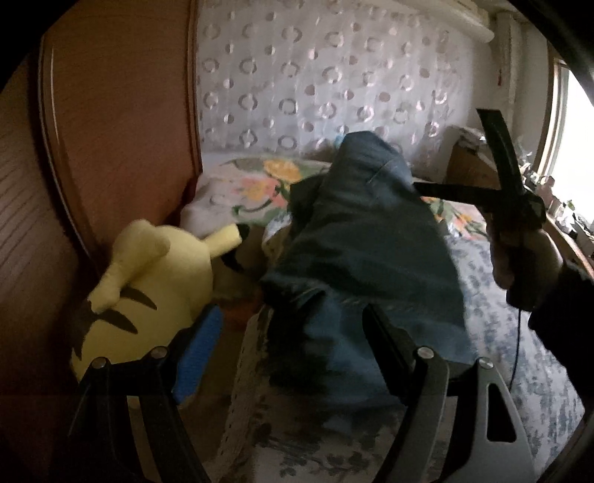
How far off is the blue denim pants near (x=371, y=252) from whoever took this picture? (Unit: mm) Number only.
167
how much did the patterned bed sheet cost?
i can't tell the price of the sheet from a photo.
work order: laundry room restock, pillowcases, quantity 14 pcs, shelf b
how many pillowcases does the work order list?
14 pcs
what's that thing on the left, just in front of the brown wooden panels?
it's a yellow plush toy with dark stripes on its back.
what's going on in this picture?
a gripper is in front of a bed in a dim bedroom, with some dark blue denim held up in the middle, a yellow plush toy on the left and a hand holding another black device on the right.
